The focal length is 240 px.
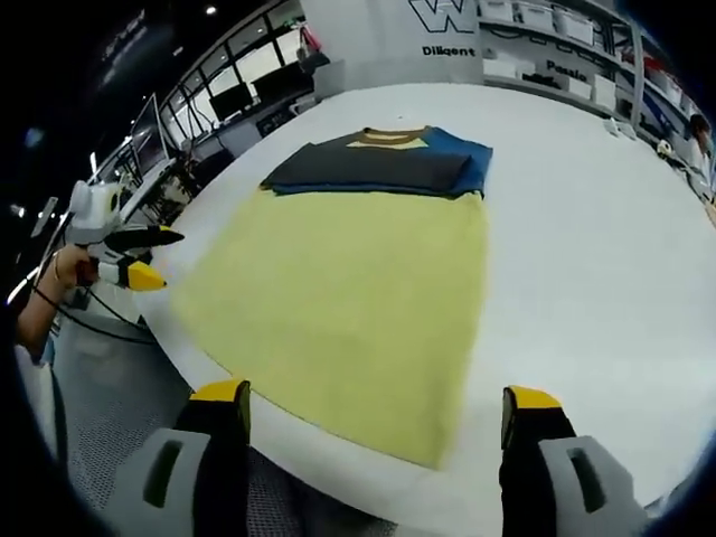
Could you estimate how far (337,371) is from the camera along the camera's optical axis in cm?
15.4

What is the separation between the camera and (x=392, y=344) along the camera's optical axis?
0.158 metres

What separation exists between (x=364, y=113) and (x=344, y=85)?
5.428 feet

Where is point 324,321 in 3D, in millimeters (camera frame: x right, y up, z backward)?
(-36, -32, -180)

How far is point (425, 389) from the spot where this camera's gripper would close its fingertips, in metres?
0.028

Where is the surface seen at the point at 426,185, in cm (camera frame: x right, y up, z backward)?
(6.1, 10.5, -24.1)

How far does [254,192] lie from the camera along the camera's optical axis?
353mm

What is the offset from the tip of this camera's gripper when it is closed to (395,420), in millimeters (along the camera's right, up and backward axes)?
(4, -32, 0)

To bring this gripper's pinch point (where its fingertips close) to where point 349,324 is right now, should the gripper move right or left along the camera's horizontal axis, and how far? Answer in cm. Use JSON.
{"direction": "left", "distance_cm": 2.7}

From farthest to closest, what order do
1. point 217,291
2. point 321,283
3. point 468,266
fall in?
point 217,291 → point 321,283 → point 468,266

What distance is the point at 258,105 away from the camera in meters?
1.994

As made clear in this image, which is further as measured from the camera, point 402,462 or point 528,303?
point 528,303

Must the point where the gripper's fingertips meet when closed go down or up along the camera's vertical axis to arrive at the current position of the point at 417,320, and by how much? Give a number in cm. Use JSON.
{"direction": "up", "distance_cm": 2.7}

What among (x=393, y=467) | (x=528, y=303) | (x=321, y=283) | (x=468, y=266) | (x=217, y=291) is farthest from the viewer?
(x=217, y=291)

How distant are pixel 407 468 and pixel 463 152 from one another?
0.354 metres

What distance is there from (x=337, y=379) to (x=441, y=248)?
13.5 centimetres

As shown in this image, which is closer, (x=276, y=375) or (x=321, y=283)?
(x=276, y=375)

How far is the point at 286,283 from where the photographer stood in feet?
0.695

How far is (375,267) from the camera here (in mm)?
199

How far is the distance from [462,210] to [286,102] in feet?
8.089

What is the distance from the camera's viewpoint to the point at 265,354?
6.84 inches

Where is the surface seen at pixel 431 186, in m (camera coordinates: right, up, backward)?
(0.066, 0.103, -0.238)

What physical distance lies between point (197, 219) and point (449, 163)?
47.3 centimetres

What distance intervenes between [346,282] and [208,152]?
2.888m

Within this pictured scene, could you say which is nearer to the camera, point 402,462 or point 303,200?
point 402,462

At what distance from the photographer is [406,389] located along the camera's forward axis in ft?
0.452

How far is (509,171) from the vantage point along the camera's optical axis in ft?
0.811
